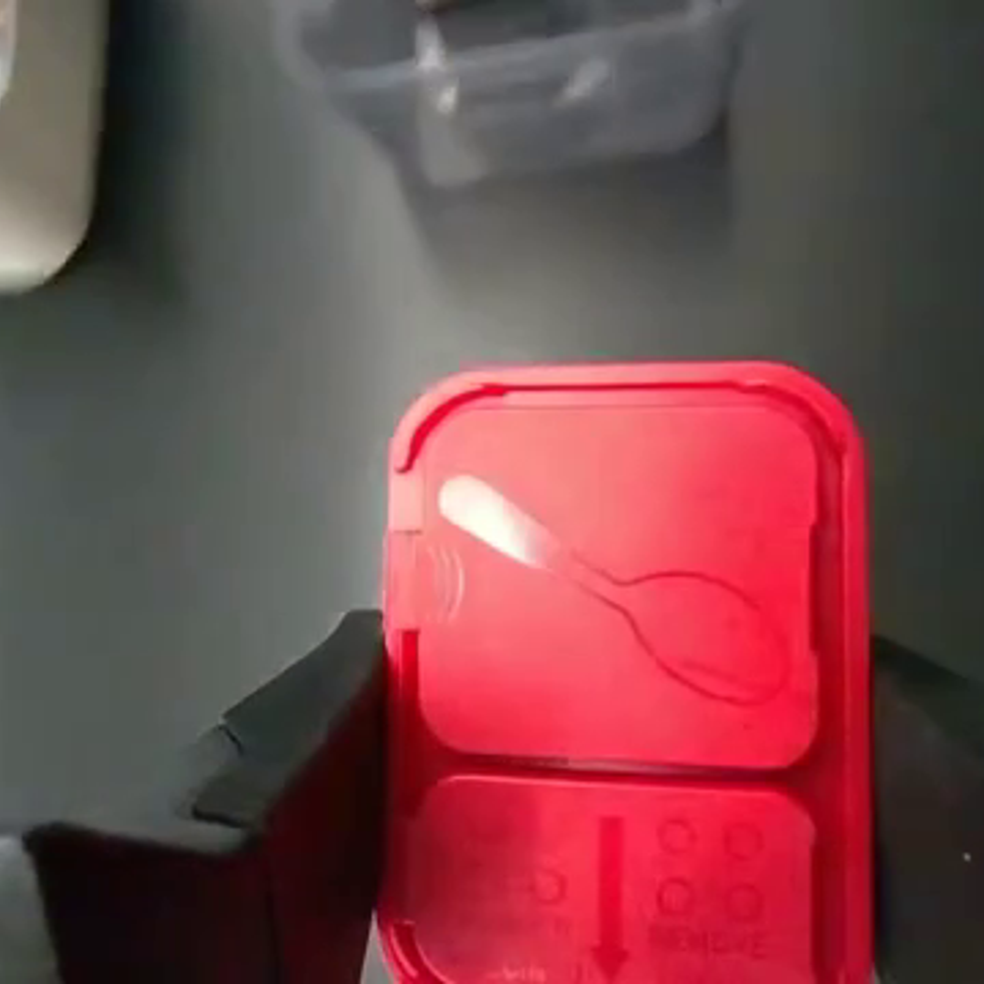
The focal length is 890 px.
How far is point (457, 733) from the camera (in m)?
0.089
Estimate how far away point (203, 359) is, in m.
0.333
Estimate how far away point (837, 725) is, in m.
0.084
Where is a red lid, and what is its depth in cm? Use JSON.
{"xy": [627, 509], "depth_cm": 8.9}
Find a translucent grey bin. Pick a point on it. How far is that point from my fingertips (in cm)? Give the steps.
Where the fingertips would meet: at (593, 654), depth ~ 11.0 cm
Translucent grey bin: at (602, 91), depth ~ 25.8 cm
Forward = object depth - fingertip depth = 25.8 - 11.0 = 14.8 cm
Right of the fingertips ~ 1.7 cm
Down from the fingertips ~ -13.8 cm
Straight-line distance = sqrt(forward**2 + right**2 + down**2) = sqrt(14.8**2 + 1.7**2 + (-13.8)**2) = 20.3 cm
